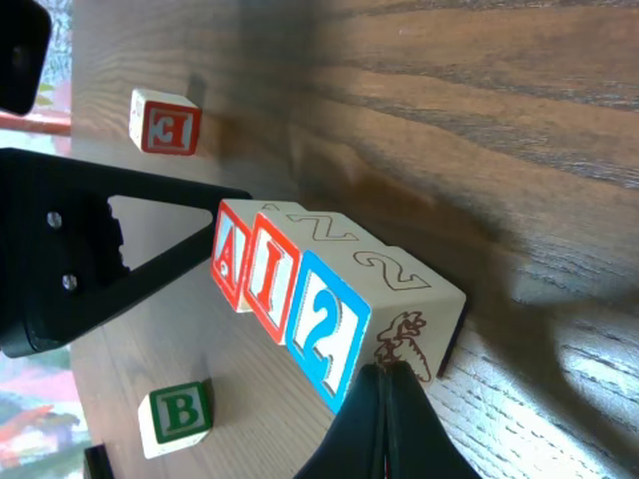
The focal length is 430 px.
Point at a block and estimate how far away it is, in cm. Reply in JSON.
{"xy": [175, 414], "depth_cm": 23.8}
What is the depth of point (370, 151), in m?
0.14
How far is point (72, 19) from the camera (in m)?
0.65
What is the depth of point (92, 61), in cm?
51.9
